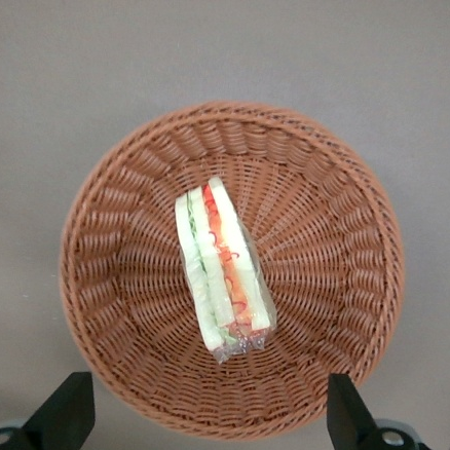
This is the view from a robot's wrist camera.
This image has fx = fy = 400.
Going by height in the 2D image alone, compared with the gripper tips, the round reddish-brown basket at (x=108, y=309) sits higher.
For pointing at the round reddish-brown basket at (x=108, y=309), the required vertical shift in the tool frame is down.
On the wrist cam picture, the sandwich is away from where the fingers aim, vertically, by 13 mm up.
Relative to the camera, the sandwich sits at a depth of 283 mm.
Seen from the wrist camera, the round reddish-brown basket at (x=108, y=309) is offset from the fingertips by 114 mm left.
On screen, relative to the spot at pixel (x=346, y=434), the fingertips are higher.
